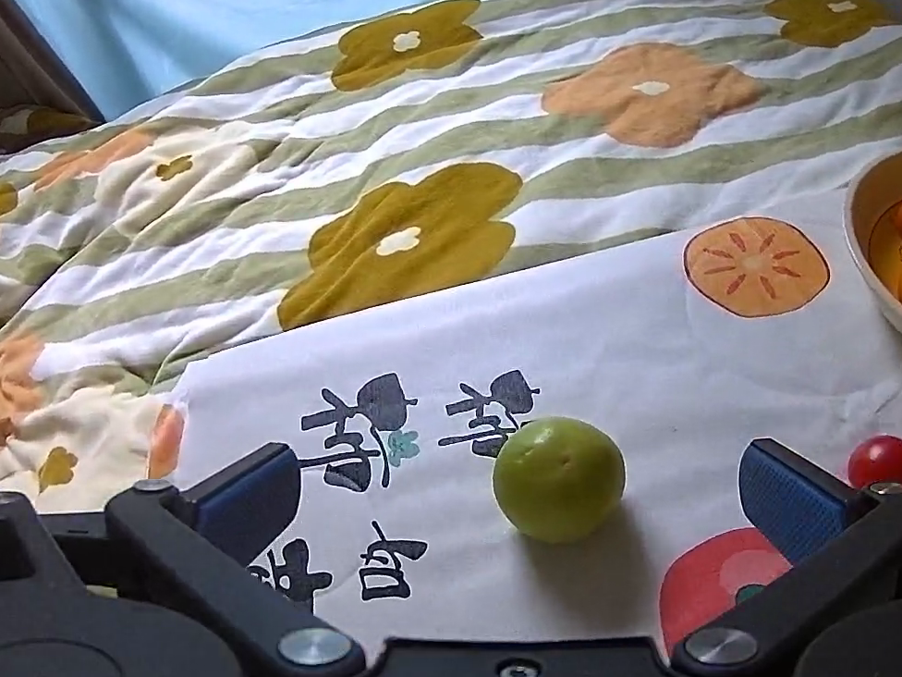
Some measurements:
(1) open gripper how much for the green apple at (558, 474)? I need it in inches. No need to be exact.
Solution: 2 inches.
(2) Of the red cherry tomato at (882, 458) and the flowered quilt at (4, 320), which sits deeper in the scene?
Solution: The flowered quilt.
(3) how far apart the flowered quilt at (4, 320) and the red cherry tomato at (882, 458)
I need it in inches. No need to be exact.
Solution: 40 inches.
